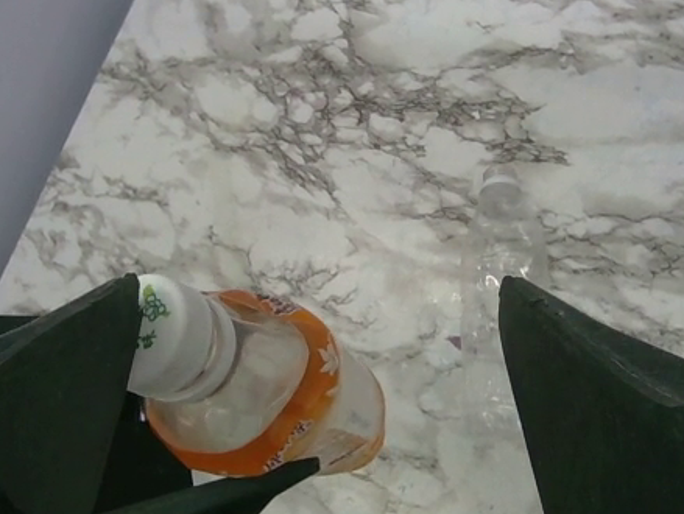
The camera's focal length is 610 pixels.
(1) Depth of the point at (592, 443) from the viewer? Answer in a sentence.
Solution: The point at (592, 443) appears at a camera distance of 9.7 cm.
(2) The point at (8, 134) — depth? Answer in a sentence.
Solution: The point at (8, 134) appears at a camera distance of 69.4 cm.
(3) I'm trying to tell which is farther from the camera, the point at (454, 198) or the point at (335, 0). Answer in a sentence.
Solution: In this photo, of the point at (454, 198) and the point at (335, 0), the more distant one is the point at (335, 0).
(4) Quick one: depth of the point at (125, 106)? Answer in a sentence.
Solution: From the viewpoint of this photo, the point at (125, 106) is 69.5 cm away.
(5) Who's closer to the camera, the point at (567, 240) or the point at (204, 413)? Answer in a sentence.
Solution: Of the point at (567, 240) and the point at (204, 413), the camera is closer to the point at (204, 413).
